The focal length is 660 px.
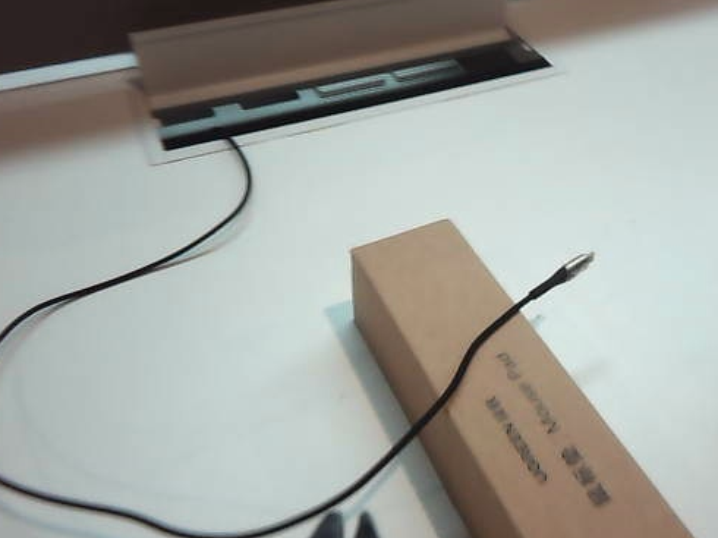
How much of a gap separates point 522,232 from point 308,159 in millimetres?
186

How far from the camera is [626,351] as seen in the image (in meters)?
0.408

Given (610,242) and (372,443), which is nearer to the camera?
(372,443)

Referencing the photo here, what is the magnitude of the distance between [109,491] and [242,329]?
0.119 metres

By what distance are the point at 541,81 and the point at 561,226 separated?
205 millimetres

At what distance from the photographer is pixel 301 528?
339 mm

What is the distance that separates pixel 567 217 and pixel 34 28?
18.40 inches

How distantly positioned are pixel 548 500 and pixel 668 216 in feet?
0.991

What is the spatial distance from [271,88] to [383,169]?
0.515ft

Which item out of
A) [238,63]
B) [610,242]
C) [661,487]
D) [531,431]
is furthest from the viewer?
[238,63]

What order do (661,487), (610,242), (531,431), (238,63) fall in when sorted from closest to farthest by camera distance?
(531,431)
(661,487)
(610,242)
(238,63)

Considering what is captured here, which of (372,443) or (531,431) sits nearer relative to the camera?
(531,431)

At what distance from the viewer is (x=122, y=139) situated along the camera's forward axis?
57.1 cm

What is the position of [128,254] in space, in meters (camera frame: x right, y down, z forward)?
(-0.159, -0.010, 0.478)

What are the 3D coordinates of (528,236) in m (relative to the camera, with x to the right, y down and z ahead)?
(0.125, -0.024, 0.482)

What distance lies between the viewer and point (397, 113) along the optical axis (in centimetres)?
59.5

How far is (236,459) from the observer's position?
36.7cm

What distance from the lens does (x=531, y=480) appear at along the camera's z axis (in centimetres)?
28.3

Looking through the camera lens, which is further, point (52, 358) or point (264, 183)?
point (264, 183)

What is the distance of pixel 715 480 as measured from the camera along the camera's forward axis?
13.67 inches

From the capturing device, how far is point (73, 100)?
24.14 inches

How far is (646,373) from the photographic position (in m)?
0.396

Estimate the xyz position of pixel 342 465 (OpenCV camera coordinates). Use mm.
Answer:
(-9, 106, 361)
